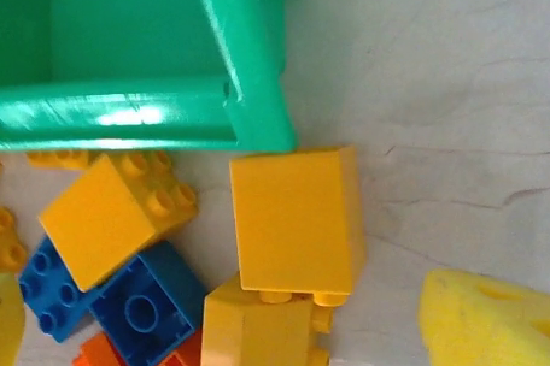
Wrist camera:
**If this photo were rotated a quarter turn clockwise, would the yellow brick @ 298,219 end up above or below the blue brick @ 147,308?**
Below

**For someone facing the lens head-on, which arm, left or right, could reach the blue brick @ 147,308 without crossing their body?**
Right

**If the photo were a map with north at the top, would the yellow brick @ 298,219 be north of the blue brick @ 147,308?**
Yes

